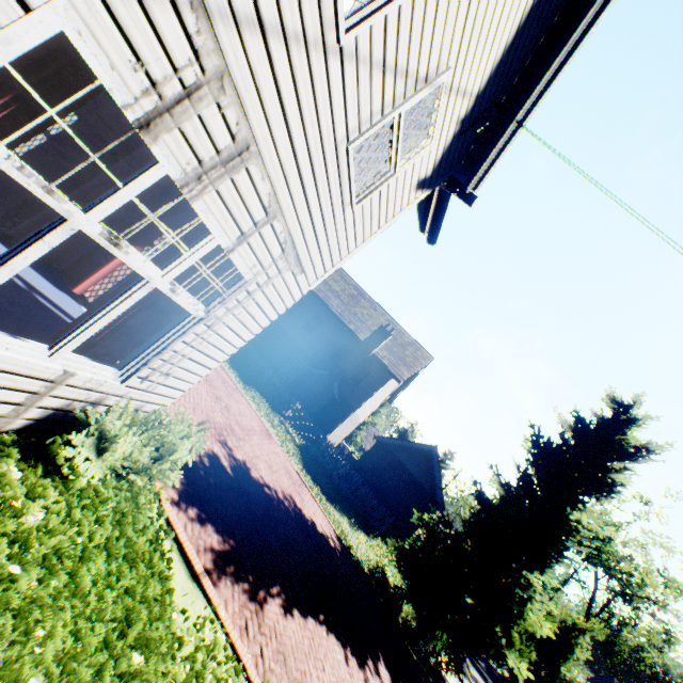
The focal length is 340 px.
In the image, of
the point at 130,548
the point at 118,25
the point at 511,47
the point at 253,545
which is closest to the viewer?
the point at 118,25

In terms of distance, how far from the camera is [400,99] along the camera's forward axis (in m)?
3.76

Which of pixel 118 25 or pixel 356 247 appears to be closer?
pixel 118 25

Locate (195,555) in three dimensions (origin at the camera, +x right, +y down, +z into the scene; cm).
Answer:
(-218, 320, 511)

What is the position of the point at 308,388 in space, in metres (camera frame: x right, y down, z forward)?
(-2.15, 3.14, 22.55)

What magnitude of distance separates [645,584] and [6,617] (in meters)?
48.7

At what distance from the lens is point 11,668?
2059mm

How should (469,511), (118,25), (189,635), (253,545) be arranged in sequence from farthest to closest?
(469,511) > (253,545) > (189,635) > (118,25)

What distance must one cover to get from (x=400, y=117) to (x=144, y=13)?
2808 mm

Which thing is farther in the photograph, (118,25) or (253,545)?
(253,545)

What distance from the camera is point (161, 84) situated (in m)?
2.16

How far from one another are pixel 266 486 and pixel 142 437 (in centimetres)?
666

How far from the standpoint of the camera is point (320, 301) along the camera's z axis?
24.6 metres

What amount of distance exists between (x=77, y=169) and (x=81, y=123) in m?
6.76

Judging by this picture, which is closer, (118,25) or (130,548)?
(118,25)

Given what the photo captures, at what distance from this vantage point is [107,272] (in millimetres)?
6727

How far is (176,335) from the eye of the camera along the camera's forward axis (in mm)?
4141

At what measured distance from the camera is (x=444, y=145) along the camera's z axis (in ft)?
16.9

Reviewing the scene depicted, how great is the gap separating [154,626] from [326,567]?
26.3 ft

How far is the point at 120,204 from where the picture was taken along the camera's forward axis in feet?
8.23

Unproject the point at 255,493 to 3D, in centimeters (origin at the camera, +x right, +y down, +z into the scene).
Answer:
(-226, 399, 897)

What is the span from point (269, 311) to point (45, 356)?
2.68 m

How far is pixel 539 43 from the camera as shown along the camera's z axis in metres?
4.87
